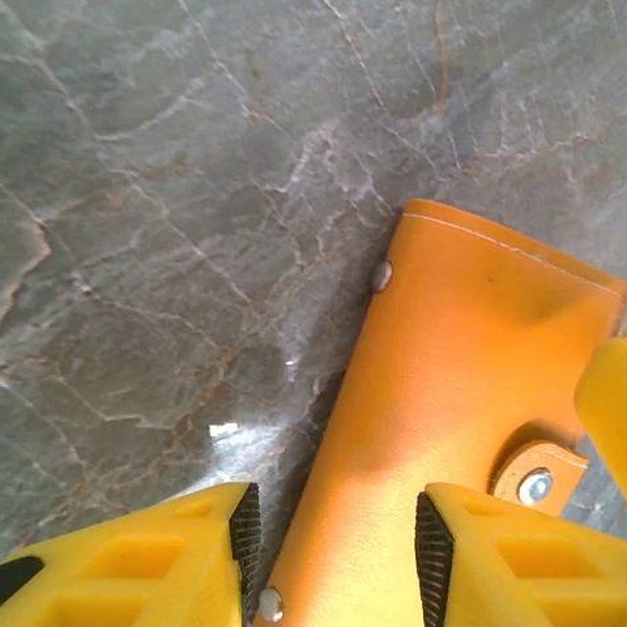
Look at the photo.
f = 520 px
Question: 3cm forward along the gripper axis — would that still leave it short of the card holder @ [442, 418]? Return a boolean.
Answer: false

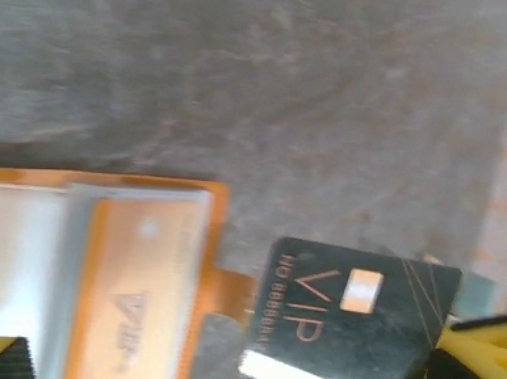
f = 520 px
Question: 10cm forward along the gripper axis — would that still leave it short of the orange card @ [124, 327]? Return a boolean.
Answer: false

